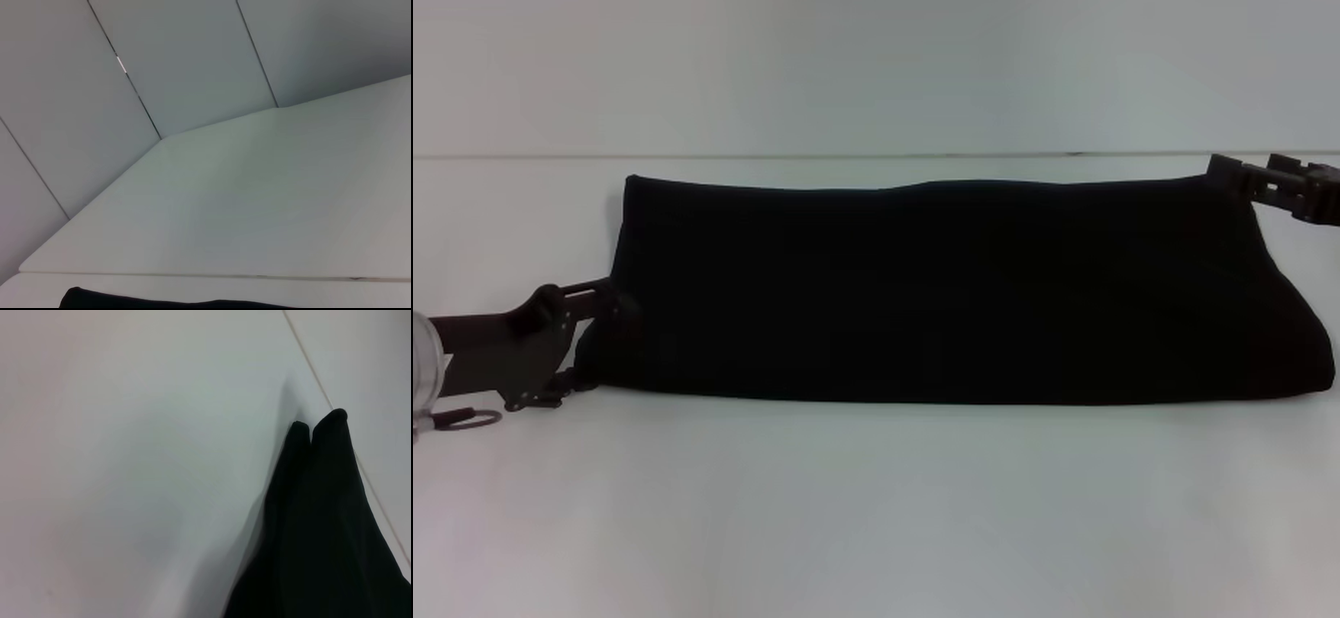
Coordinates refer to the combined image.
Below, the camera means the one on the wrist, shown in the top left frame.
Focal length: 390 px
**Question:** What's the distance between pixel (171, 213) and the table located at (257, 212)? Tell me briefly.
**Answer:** It comes to 19.4 cm.

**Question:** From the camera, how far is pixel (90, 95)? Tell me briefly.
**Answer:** Depth: 104.2 cm.

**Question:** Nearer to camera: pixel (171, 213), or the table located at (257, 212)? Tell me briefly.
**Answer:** the table located at (257, 212)

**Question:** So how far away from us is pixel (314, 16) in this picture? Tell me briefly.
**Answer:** Pixel (314, 16) sits about 87.2 cm away.

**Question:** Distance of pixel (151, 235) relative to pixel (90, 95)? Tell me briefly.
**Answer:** About 51.8 cm apart.

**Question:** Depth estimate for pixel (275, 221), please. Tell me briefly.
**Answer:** About 55.4 cm.

